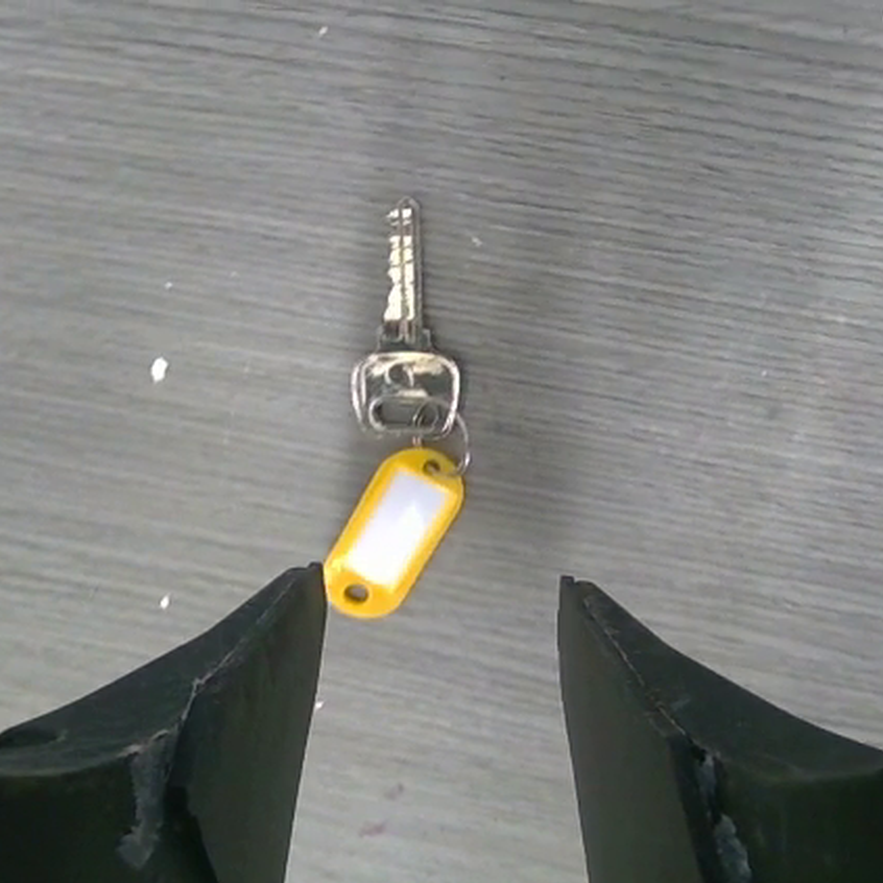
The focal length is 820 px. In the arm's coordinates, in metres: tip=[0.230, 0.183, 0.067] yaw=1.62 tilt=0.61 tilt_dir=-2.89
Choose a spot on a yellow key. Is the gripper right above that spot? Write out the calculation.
Yellow key: at (410, 506)
Spot straight below the gripper: (469, 515)
Offset right in the image ≈ -0.014 m
Offset up in the image ≈ 0.004 m
Image right, in the arm's axes = (cos(yaw), sin(yaw)) = (cos(1.62), sin(1.62)) = (-0.049, 0.999)
Image up, in the arm's axes = (-sin(yaw), cos(yaw)) = (-0.999, -0.049)
Move = offset right × image right + offset up × image up = -0.014 × (-0.049, 0.999) + 0.004 × (-0.999, -0.049) = (-0.003, -0.014) m
Target = tip + move = (0.230, 0.183) + (-0.003, -0.014) = (0.227, 0.169) m
Distance to move = √((-0.003)² + (-0.014)²) = 0.014 m
Lined up (within 0.02 m)? 0.014 < 0.02, so yes
